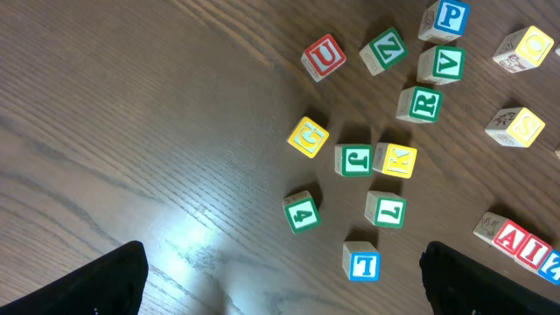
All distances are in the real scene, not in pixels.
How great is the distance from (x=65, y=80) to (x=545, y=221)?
1.779ft

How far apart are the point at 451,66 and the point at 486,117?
0.277ft

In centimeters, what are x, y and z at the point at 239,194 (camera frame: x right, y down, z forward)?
(-4.5, 3.9, 30.2)

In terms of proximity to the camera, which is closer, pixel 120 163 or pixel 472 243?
pixel 120 163

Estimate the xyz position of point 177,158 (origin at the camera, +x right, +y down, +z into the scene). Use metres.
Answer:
(-0.109, 0.001, 0.296)

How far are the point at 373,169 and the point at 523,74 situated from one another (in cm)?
19.4

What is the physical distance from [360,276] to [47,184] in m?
0.335

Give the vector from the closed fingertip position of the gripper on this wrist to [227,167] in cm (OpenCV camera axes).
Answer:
(-5.7, -2.4, 20.4)

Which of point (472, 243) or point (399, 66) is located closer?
point (399, 66)

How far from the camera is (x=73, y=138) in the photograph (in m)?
0.290

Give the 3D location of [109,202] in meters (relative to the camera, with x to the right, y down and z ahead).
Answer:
(-0.181, 0.047, 0.297)

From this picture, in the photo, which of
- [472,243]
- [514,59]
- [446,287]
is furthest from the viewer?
[472,243]

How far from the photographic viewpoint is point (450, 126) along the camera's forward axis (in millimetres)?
306

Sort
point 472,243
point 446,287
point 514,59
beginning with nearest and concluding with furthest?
point 446,287, point 514,59, point 472,243

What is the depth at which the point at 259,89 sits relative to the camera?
11.57 inches

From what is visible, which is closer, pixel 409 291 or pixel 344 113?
pixel 344 113

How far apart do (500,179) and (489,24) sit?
0.554 feet

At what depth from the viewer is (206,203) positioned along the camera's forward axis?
0.301 m

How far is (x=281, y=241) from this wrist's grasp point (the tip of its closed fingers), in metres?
0.221

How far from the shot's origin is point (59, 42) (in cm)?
28.2

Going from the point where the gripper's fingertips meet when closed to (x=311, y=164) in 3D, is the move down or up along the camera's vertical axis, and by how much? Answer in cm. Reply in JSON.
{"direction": "up", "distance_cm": 2.7}

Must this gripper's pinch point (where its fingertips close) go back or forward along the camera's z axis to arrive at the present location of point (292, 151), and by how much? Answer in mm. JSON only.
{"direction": "forward", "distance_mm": 206}

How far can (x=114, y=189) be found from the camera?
29.6cm

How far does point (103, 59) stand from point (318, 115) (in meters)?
0.226

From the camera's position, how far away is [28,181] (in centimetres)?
29.2

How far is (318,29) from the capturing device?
29.1cm

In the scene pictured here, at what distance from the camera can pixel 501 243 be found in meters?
0.289
